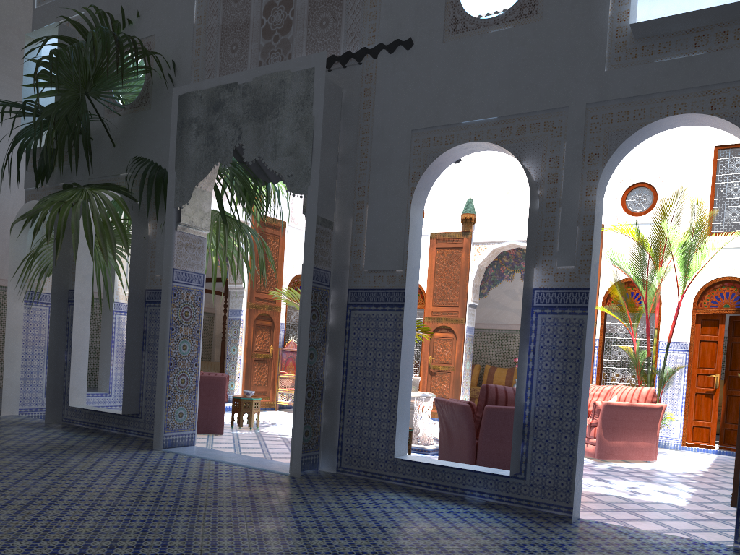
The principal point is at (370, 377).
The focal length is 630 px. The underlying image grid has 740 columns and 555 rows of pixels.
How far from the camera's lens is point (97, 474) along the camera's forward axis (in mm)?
3325

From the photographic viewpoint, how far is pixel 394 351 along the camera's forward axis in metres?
3.60

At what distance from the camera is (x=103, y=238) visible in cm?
463

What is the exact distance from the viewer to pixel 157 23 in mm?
4675

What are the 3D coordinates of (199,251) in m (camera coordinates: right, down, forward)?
(-1.17, -0.87, 4.36)

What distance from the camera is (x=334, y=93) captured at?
3741mm

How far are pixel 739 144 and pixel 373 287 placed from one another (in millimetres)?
5325

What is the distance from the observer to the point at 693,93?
2810mm

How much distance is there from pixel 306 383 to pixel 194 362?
1086 mm

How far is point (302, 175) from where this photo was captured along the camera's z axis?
3.60 meters

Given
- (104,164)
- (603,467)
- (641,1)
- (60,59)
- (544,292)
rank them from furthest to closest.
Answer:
(641,1) → (603,467) → (104,164) → (60,59) → (544,292)

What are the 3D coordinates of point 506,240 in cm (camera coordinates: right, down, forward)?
(173, -174, 805)

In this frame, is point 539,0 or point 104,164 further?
point 104,164

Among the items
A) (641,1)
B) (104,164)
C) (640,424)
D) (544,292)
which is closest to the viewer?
(544,292)

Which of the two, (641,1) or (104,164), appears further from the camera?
(641,1)

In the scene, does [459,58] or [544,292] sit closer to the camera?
[544,292]

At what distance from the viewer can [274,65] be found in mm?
3715

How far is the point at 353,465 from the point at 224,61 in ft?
9.44

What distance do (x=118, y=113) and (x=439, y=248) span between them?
458 centimetres

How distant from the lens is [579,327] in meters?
3.06

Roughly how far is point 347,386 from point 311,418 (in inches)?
11.4

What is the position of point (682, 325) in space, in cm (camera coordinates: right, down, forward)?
(345, -57, 699)

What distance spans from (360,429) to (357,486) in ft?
1.30
